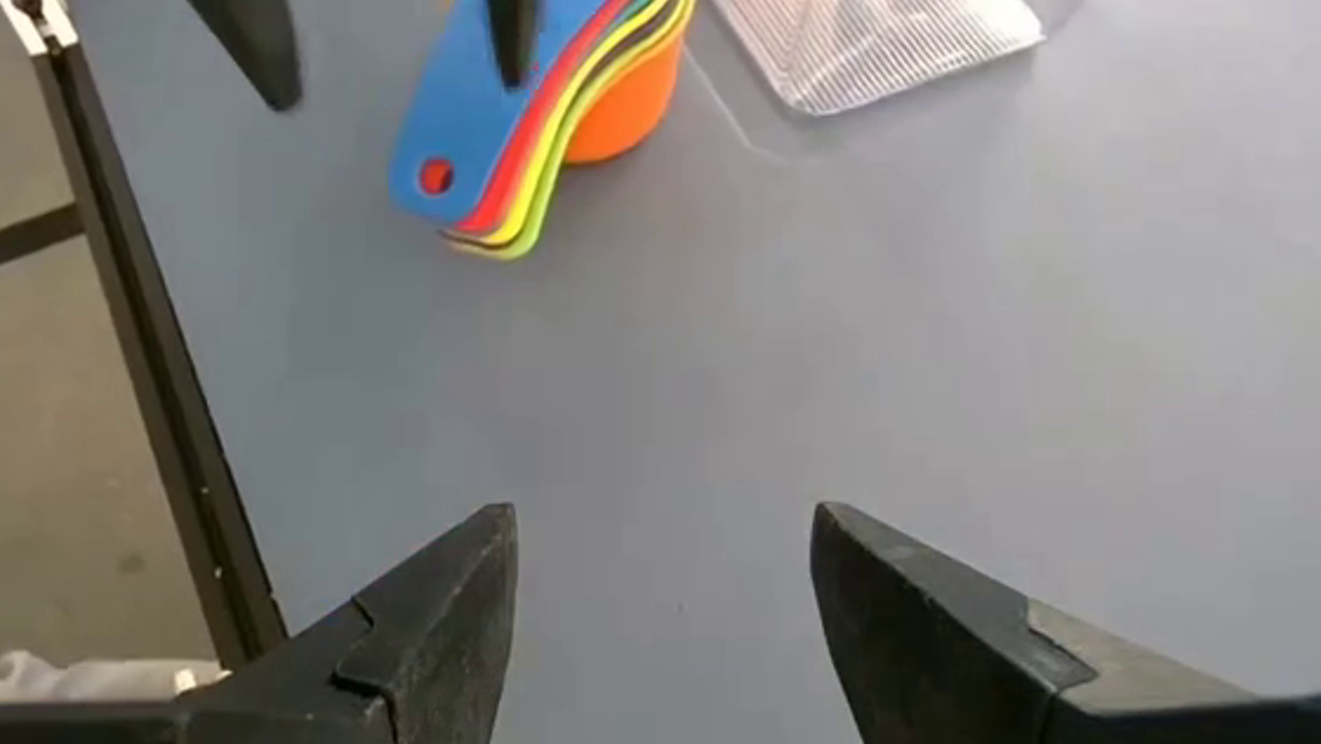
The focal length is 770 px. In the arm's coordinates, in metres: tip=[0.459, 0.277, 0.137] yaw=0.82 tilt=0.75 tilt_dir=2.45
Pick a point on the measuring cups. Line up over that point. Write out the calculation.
Measuring cups: at (547, 102)
Spot straight below the gripper: (672, 646)
Error right in the image ≈ -0.032 m
Error up in the image ≈ 0.140 m
Image right, in the arm's axes = (cos(yaw), sin(yaw)) = (cos(0.82), sin(0.82)) = (0.682, 0.731)
Image up, in the arm's axes = (-sin(yaw), cos(yaw)) = (-0.731, 0.682)
Move = error right × image right + error up × image up = -0.032 × (0.682, 0.731) + 0.140 × (-0.731, 0.682) = (-0.124, 0.072) m
New position = tip + move = (0.459, 0.277) + (-0.124, 0.072) = (0.335, 0.349) m
Length of the move = √((-0.124)² + 0.072²) = 0.143 m
Lined up before the move (within 0.02 m)? 0.143 ≥ 0.02, so no
